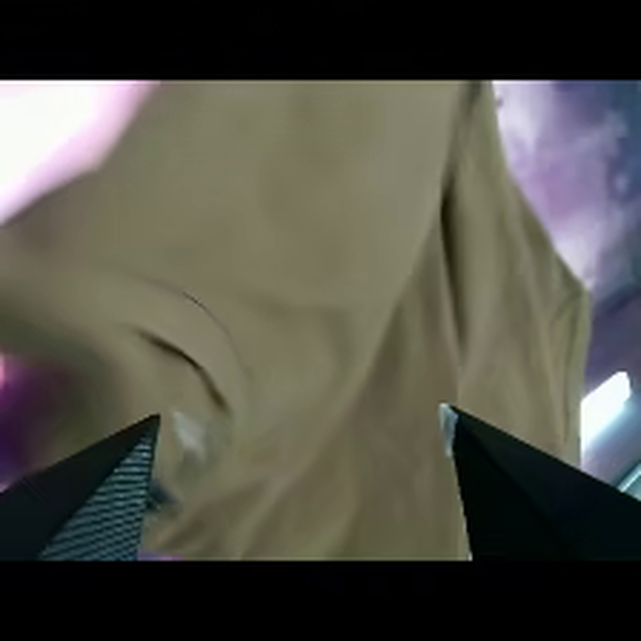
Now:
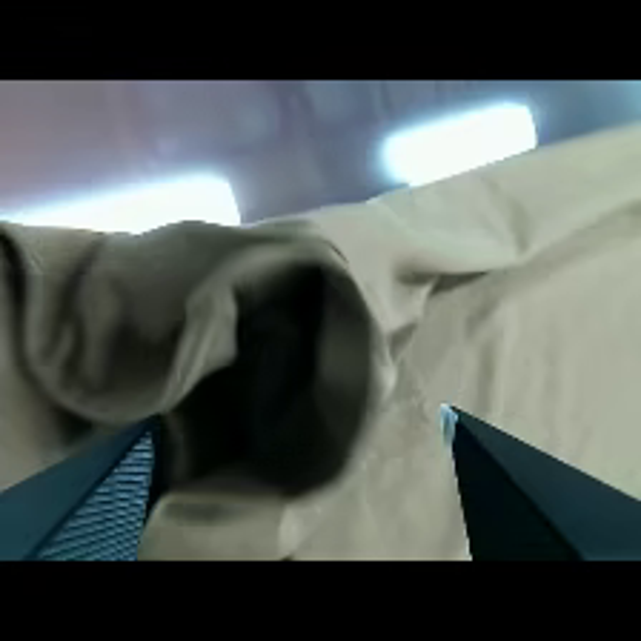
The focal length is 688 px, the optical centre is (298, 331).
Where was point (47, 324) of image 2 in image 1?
out of view
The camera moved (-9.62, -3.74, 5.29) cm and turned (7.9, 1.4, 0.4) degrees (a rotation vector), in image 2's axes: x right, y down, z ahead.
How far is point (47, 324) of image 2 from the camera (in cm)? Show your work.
Same point in image 1: out of view, so can't triangulate
Depth: about 24.3 cm
